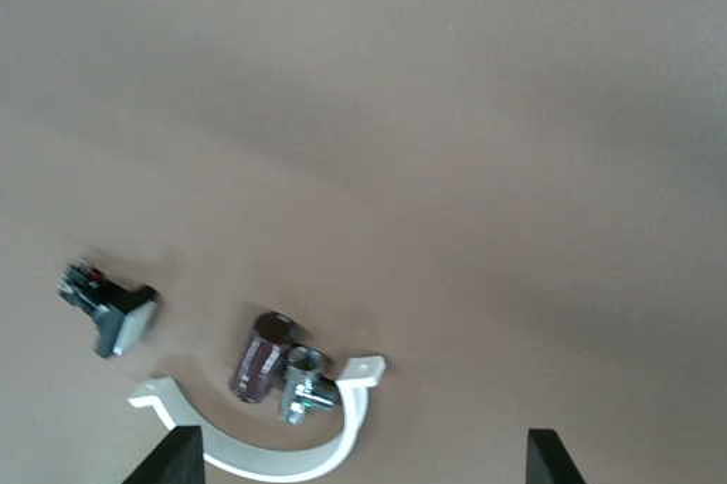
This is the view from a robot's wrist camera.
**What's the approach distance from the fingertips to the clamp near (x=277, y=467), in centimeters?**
24.4 cm from the fingertips.

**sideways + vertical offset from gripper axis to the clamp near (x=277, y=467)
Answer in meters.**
The alignment correction needed for the clamp near (x=277, y=467) in the gripper's own frame is 0.084 m left and 0.125 m down.

